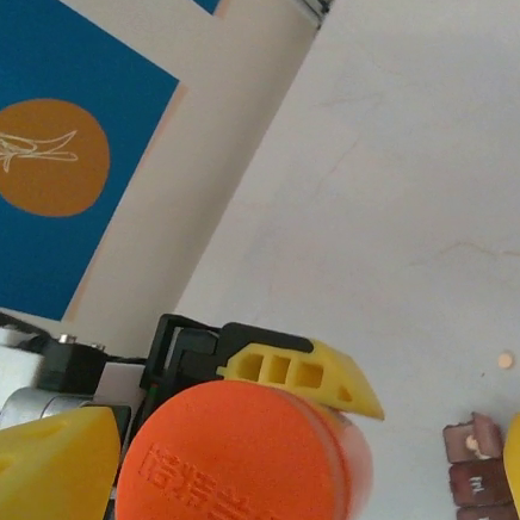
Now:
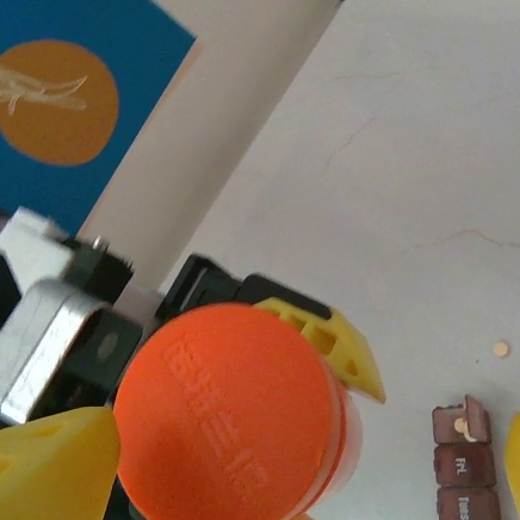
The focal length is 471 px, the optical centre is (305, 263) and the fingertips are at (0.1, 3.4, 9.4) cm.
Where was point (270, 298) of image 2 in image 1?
[249, 345]
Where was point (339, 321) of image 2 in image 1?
[323, 351]
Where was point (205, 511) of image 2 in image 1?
out of view
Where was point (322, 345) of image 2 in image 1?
[311, 378]
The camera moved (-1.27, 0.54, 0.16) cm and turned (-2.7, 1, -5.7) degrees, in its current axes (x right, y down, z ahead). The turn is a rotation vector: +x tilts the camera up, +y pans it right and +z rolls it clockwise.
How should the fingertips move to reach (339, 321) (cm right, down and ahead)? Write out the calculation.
Same point in image 1: (323, 351)
Lens distortion: small
Corrected for the turn = (323, 351) rotated by (2.7, -1, 5.7) degrees = (307, 329)
Disparity in x = 307 − 339 = -32 px
Pixels from centre = 307 − 305 = 2 px
Depth = (focal length × move right − pixels from centre × move ahead) / disparity = (471 × (-1.27) − 2 × 0.16) / (-32) = (-598.17 − 0.32) / (-32) = -598.49 / (-32) = 18.7 cm
Right of the camera = (x − centre x) × depth / focal length = (339 − 305) × 18.7 / 471 = 1.3 cm
Down from the camera = (y − centre y) × depth / focal length = (321 − 263) × 18.7 / 471 = 2.3 cm
From the fingertips = (right, down, depth) − fingertips = (1.3, 2.3, 18.7) − (0.1, 3.4, 9.4) = (1.2, -1.1, 9.3) cm
Between the fingers? no
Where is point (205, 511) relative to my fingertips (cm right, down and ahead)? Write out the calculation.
Same point in image 1: out of view, so can't triangulate
Estimated depth ≈ 9.3 cm
Right of the camera = (x − centre x) × depth / focal length = (205 − 305) × 9.3 / 471 = -2.0 cm
Down from the camera = (y − centre y) × depth / focal length = (511 − 263) × 9.3 / 471 = 4.9 cm
From the fingertips = (right, down, depth) − fingertips = (-2.0, 4.9, 9.3) − (0.1, 3.4, 9.4) = (-2.1, 1.5, -0.1) cm
Between the fingers? maybe
